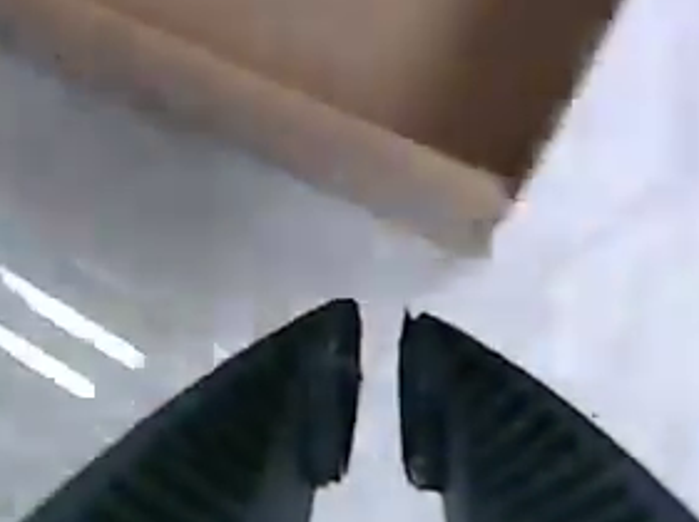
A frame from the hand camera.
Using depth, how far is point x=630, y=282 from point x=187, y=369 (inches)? It comes to 3.4 inches.
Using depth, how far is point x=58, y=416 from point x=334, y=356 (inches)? It comes to 4.0 inches.
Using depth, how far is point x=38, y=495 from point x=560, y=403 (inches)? It comes to 4.9 inches.
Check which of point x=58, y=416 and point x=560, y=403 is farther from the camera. Farther: point x=58, y=416
